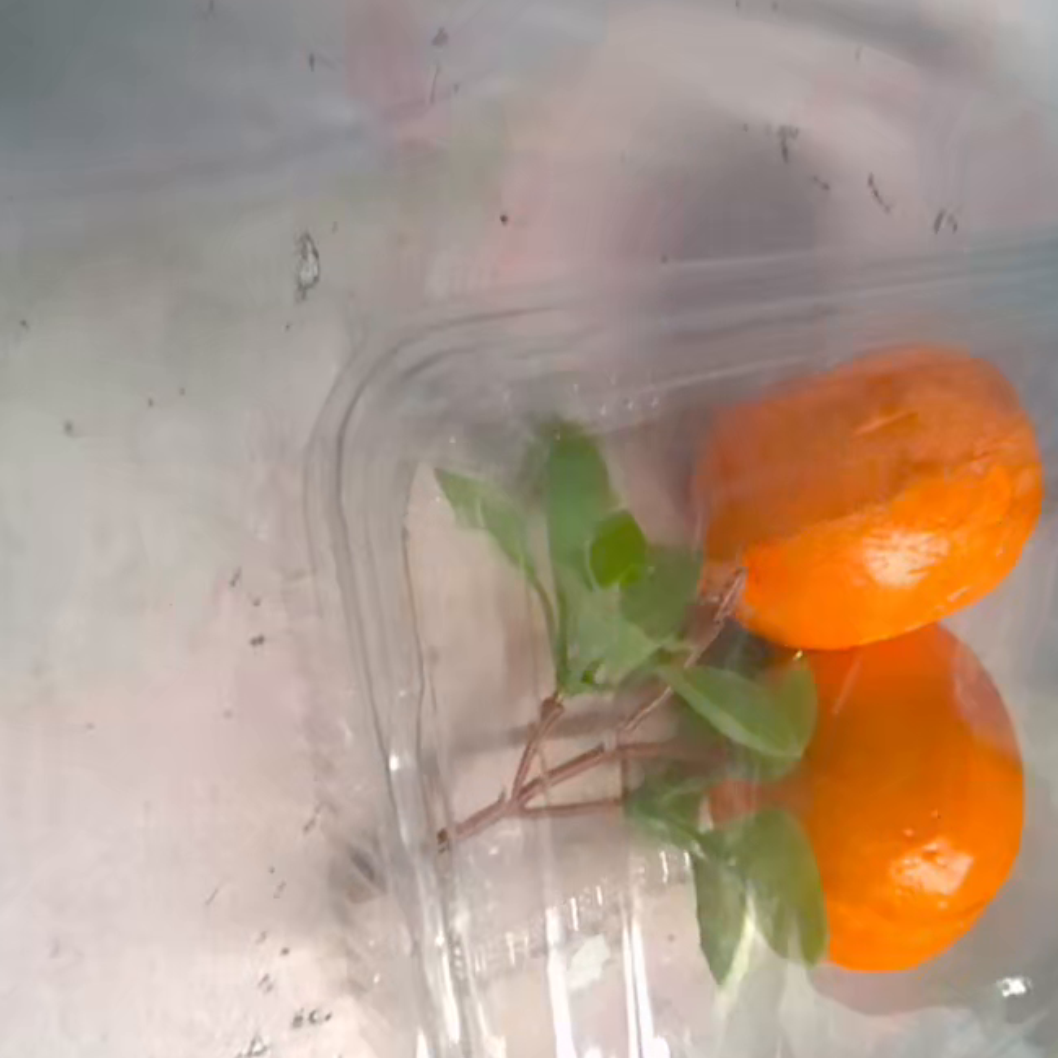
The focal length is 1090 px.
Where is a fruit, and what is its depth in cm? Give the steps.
Position in the image: (871, 477)
Edges: (824, 372), (914, 629)
Apparent size = √((914 − 824)² + (629 − 372)²) = 272 px
Actual size ≈ 5.3 cm
Depth = focal length × actual size ÷ apparent size = 1090 × 5.3 ÷ 272 = 21.2 cm
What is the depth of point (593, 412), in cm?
20.0
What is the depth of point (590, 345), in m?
0.197
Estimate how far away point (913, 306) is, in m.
0.251
